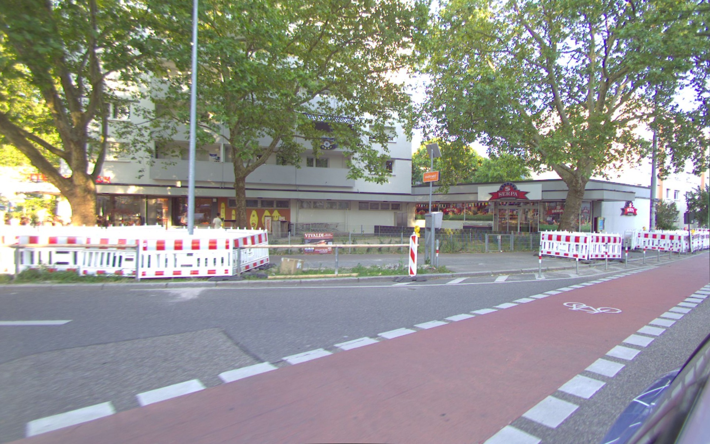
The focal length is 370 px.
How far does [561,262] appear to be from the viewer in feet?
45.5

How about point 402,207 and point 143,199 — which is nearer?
point 143,199

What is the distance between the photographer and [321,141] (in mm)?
24613

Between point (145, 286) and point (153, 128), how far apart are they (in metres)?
21.3

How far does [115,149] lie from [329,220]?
16.1 m

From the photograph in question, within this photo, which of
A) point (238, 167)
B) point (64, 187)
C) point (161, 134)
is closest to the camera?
point (64, 187)

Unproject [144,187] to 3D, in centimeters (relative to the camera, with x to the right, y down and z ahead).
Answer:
(-1370, -194, 2445)

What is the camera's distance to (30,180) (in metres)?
22.7

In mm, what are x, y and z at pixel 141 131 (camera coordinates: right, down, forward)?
(-14803, -5885, 26012)

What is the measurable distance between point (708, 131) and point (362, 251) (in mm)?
24322

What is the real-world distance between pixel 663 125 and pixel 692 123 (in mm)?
3225

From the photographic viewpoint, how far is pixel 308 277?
916 centimetres

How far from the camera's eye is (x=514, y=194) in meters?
25.2

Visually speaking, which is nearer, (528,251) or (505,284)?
(505,284)

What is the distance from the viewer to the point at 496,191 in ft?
85.0

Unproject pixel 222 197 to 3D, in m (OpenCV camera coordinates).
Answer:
(-9.61, -1.49, 27.61)

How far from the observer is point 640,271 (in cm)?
1182

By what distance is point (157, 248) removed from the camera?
8804 millimetres

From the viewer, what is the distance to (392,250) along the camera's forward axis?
16.4 meters

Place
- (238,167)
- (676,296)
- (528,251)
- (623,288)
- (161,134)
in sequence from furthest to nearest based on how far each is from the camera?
1. (161,134)
2. (238,167)
3. (528,251)
4. (623,288)
5. (676,296)

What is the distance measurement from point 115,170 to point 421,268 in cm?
2411

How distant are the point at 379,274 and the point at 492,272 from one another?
12.2ft

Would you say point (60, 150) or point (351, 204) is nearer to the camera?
point (60, 150)
